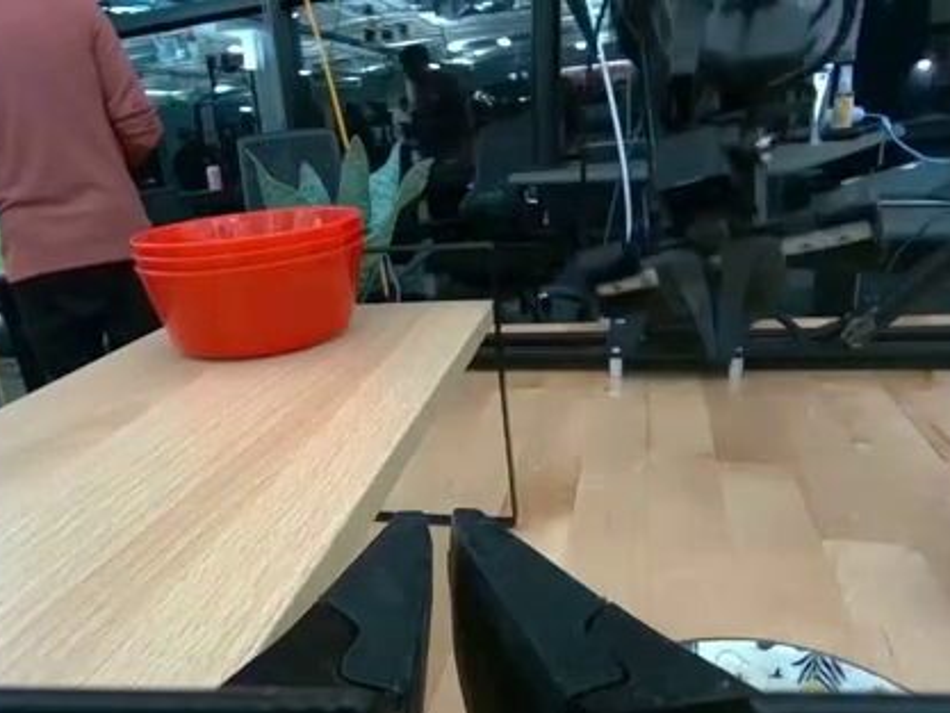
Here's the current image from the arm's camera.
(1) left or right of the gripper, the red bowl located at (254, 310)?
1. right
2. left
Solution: 2. left
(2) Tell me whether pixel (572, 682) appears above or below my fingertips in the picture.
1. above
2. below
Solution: 2. below
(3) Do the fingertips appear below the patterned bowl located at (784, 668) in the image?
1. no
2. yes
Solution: 1. no
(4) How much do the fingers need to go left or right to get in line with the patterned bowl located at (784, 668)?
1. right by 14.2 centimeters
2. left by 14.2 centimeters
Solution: 1. right by 14.2 centimeters
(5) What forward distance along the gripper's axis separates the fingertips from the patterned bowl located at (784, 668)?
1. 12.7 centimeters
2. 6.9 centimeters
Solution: 1. 12.7 centimeters
